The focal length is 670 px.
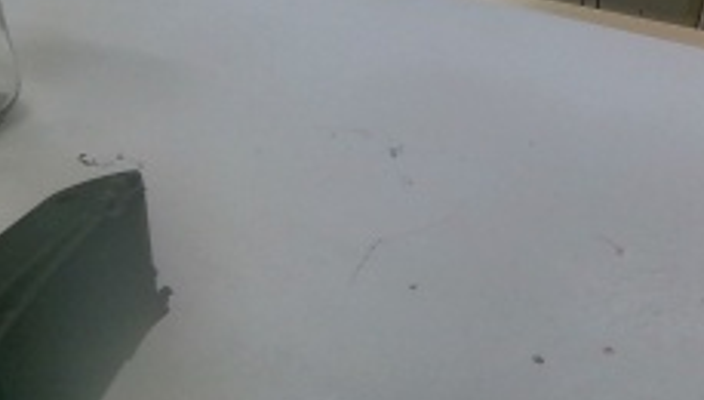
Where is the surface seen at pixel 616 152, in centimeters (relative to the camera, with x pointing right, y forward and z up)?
(11.9, 29.4, 2.2)

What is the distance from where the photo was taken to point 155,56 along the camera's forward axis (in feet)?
1.255

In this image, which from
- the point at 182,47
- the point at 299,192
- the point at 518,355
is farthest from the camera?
the point at 182,47

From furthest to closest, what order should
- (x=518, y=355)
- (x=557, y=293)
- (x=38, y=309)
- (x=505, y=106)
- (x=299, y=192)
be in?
1. (x=505, y=106)
2. (x=299, y=192)
3. (x=557, y=293)
4. (x=518, y=355)
5. (x=38, y=309)

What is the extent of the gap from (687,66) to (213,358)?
1.058ft

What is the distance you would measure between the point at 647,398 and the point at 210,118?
8.73 inches

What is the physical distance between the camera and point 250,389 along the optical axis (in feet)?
0.618

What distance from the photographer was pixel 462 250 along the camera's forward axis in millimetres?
237

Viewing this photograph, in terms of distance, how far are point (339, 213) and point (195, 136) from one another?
3.47 inches

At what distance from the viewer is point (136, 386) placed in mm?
189

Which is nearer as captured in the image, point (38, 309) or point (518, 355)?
point (38, 309)

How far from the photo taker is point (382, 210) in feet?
0.844

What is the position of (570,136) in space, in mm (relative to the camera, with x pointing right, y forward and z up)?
(102, 304, 29)

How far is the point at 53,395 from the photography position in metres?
0.070

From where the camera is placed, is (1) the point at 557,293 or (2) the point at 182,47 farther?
(2) the point at 182,47

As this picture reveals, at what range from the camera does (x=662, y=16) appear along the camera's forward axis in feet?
4.724

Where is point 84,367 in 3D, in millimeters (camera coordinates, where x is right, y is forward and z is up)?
(-29, 76, -18)

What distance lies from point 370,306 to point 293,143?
109 millimetres

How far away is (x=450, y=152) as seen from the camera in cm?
29.4

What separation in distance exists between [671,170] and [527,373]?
141 millimetres

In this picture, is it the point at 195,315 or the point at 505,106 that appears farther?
the point at 505,106

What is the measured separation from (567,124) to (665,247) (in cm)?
9.6

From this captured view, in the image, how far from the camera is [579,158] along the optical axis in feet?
0.947
